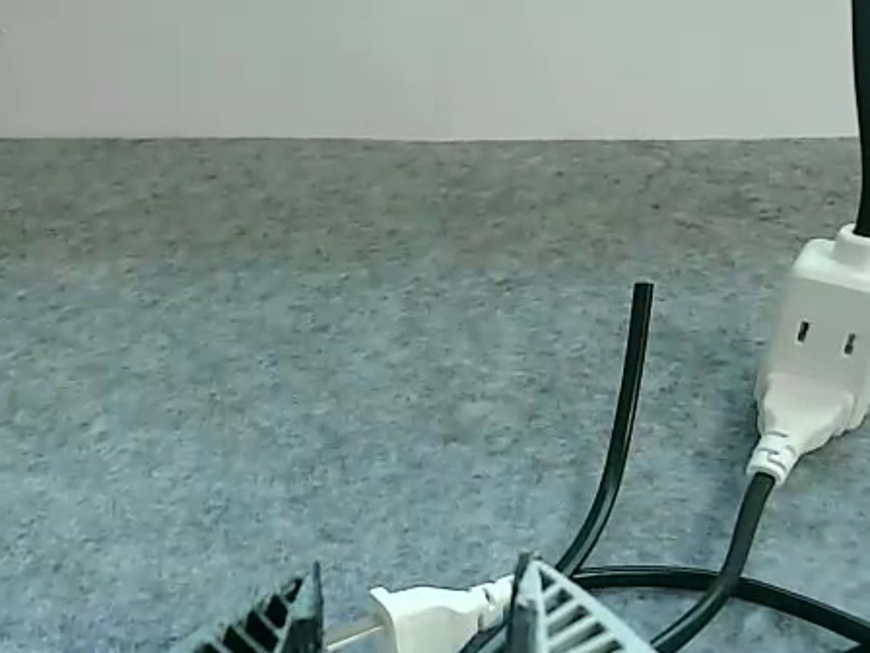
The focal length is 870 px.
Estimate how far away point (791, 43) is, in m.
0.361
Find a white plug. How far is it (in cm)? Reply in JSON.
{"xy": [847, 294], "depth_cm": 22.9}
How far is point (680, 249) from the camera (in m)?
0.334
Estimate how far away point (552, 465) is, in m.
0.259
